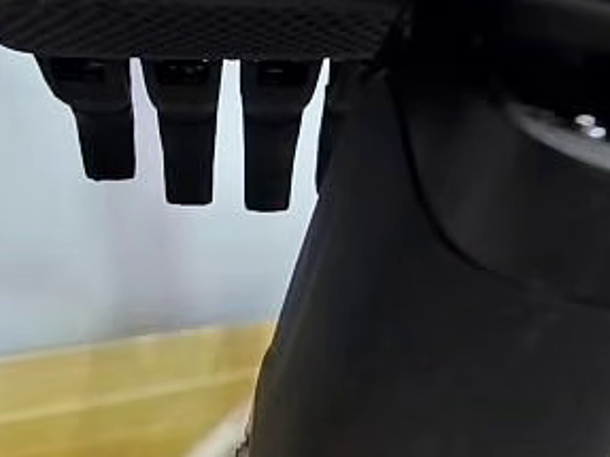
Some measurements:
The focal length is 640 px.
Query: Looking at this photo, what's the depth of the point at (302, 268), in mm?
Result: around 72 mm
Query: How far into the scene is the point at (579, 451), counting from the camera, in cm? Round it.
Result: around 7 cm
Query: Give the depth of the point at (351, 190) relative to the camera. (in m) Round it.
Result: around 0.06 m
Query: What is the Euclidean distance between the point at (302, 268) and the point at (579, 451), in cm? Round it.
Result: around 3 cm
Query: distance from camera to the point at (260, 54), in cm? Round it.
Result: around 8 cm
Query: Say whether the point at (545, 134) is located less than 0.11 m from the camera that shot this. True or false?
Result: true
